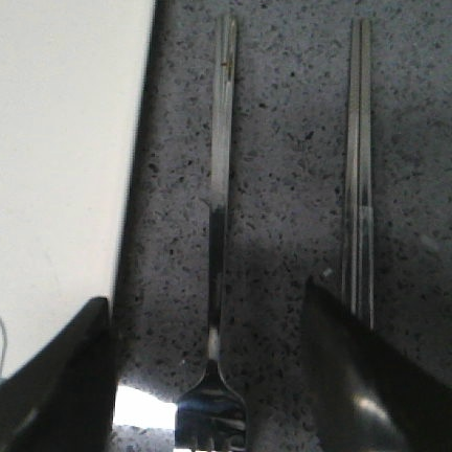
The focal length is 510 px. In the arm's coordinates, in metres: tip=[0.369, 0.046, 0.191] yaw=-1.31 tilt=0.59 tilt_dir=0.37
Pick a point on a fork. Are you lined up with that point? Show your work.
Fork: pixel (211, 415)
Where the gripper would land: (224, 322)
Offset right in the picture ≈ -0.004 m
Offset up in the picture ≈ -0.029 m
Picture right, in the arm's axes = (cos(yaw), sin(yaw)) = (cos(-1.31), sin(-1.31)) = (0.258, -0.966)
Picture up, in the arm's axes = (-sin(yaw), cos(yaw)) = (0.966, 0.258)
Move = offset right · picture right + offset up · picture up = -0.004 · (0.258, -0.966) + (-0.029) · (0.966, 0.258) = (-0.029, -0.004) m
Goal = tip + move = (0.369, 0.046) + (-0.029, -0.004) = (0.340, 0.042) m
Length of the move = √((-0.029)² + (-0.004)²) = 0.029 m
Lined up (within 0.02 m)? 0.029 ≥ 0.02, so no
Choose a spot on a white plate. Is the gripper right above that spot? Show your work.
White plate: pixel (6, 54)
Where the gripper would land: (224, 322)
Offset right in the picture ≈ -0.086 m
Offset up in the picture ≈ 0.108 m
Picture right, in the arm's axes = (cos(yaw), sin(yaw)) = (cos(-1.31), sin(-1.31)) = (0.258, -0.966)
Picture up, in the arm's axes = (-sin(yaw), cos(yaw)) = (0.966, 0.258)
Move = offset right · picture right + offset up · picture up = -0.086 · (0.258, -0.966) + 0.108 · (0.966, 0.258) = (0.082, 0.111) m
Goal = tip + move = (0.369, 0.046) + (0.082, 0.111) = (0.451, 0.157) m
Length of the move = √(0.082² + 0.111²) = 0.138 m
Lined up (within 0.02 m)? 0.138 ≥ 0.02, so no
